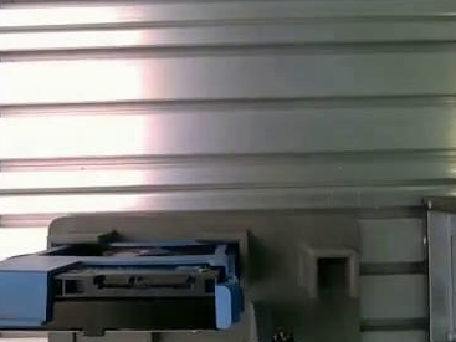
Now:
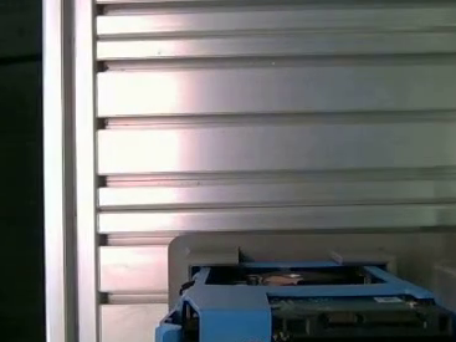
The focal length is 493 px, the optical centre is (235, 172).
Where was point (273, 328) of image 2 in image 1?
[52, 288]
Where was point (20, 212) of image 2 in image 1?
out of view
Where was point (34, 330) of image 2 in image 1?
hidden
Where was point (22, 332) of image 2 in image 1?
out of view
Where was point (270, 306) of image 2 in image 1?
[57, 269]
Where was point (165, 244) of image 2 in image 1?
[47, 225]
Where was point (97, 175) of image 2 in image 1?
out of view
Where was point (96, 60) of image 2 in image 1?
out of view
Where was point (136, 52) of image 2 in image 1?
[22, 44]
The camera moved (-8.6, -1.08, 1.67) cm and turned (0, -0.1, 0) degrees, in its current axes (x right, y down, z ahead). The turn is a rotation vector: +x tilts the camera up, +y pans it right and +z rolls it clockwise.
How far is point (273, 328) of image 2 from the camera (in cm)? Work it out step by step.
Same point in image 1: (52, 288)
Lens distortion: small
Without the rotation = (52, 288) rotated by (0, 0.1, 0) degrees = (53, 288)
Disparity in x = 53 - 273 = -220 px
Pixels from centre = 53 - 235 = -182 px
Depth = (focal length × move right - pixels from centre × move ahead) / disparity = (493 × (-8.6) - (-182) × 1.67) / (-220) = (-4239.8 - (-303.94)) / (-220) = -3935.86 / (-220) = 17.9 cm
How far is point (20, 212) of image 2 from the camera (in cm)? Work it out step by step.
Same point in image 1: out of view, so can't triangulate
Estimated depth ≈ 115.4 cm
